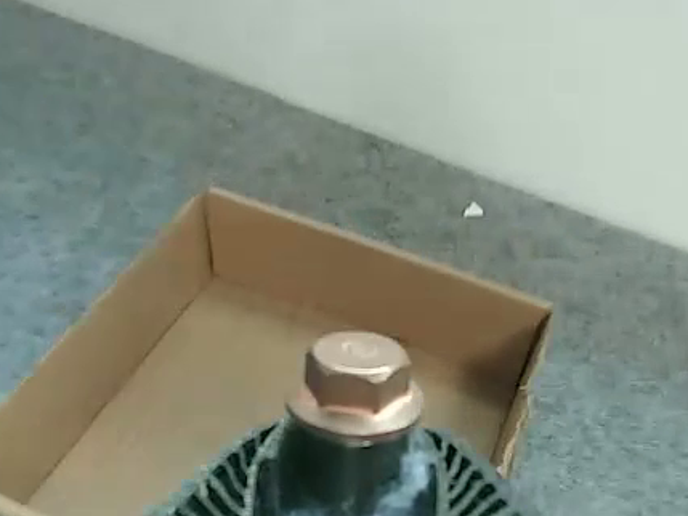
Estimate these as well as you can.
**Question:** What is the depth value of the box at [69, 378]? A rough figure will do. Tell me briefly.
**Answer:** From where the picture was taken, the box at [69, 378] is about 10 inches away.

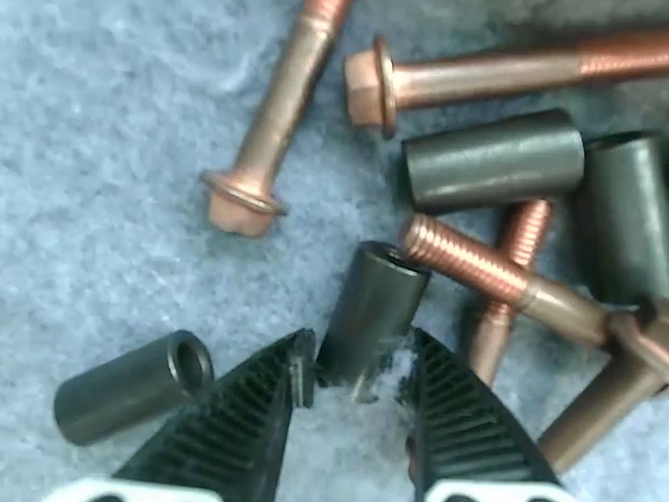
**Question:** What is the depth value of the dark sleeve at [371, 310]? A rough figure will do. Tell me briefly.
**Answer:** From where the picture was taken, the dark sleeve at [371, 310] is about 4 inches away.

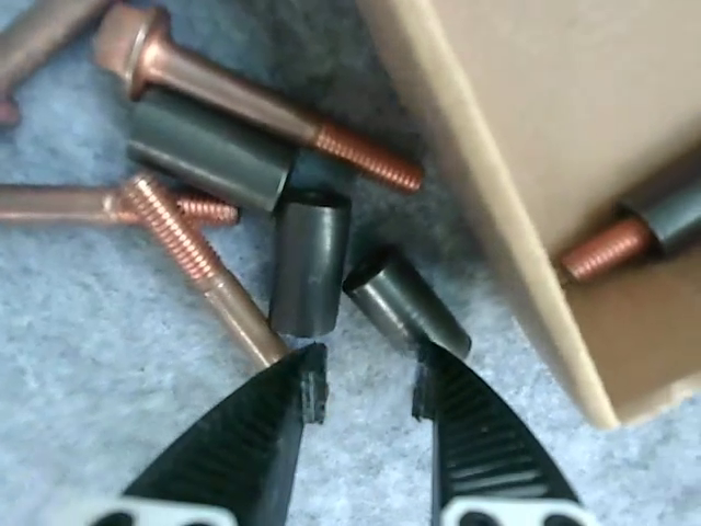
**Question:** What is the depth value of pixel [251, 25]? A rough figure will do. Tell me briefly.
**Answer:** From where the picture was taken, pixel [251, 25] is about 4 inches away.

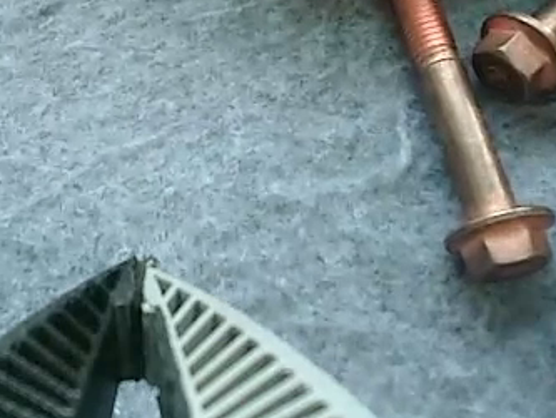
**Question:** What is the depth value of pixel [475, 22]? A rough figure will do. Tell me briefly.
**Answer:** From where the picture was taken, pixel [475, 22] is about 7 inches away.

